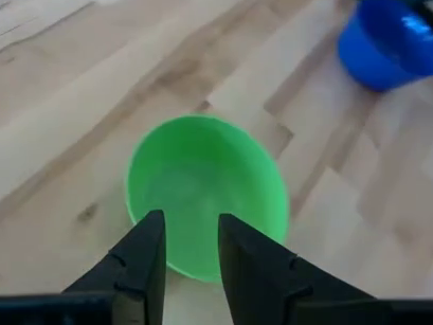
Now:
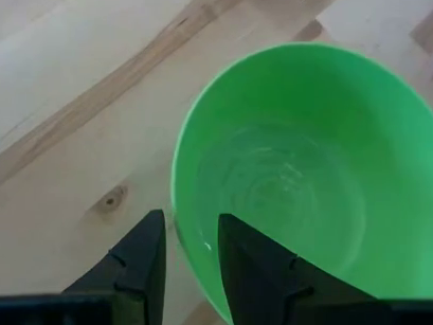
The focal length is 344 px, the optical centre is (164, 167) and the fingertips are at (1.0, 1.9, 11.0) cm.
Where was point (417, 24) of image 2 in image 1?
[266, 100]
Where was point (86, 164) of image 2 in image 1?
[71, 192]
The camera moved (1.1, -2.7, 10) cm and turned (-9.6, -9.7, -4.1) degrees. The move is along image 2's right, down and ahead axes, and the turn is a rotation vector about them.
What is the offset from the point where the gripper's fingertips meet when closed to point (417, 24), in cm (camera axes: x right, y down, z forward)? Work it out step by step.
Same point in image 1: (266, 100)
Lens distortion: small
Corrected for the turn = (266, 100) rotated by (9.6, 9.7, 4.1) degrees = (348, 41)
Shift in x = 348 − 417 = -69 px
Pixels from centre = 348 − 164 = 184 px
Depth = (focal length × move right − pixels from centre × move ahead) / shift = (344 × 1.1 − 184 × 10) / (-69) = (378.4 − 1840) / (-69) = -1461.6 / (-69) = 21.2 cm
Right of the camera ≈ 15.8 cm
Down from the camera ≈ -8.9 cm
Offset = (right, down, depth) − fingertips = (15.8, -8.9, 21.2) − (1.0, 1.9, 11.0) = (14.8, -10.8, 10.2) cm
Would closing now pinch that exact spot? no
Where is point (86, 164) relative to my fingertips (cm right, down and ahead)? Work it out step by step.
Same point in image 1: (71, 192)
Lens distortion: small
Corrected for the turn = (71, 192) rotated by (9.6, 9.7, 4.1) degrees = (132, 130)
Shift in x = 132 − 86 = 46 px
Pixels from centre = 132 − 164 = -32 px
Depth = (focal length × move right − pixels from centre × move ahead) / shift = (344 × 1.1 − (-32) × 10) / 46 = (378.4 − (-320)) / 46 = 698.4 / 46 = 15.2 cm
Right of the camera = (x − centre x) × depth / focal length = (86 − 164) × 15.2 / 344 = -3.4 cm
Down from the camera = (y − centre y) × depth / focal length = (164 − 167) × 15.2 / 344 = -0.1 cm
Offset = (right, down, depth) − fingertips = (-3.4, -0.1, 15.2) − (1.0, 1.9, 11.0) = (-4.4, -2.0, 4.2) cm
Would closing now pinch that exact spot? no
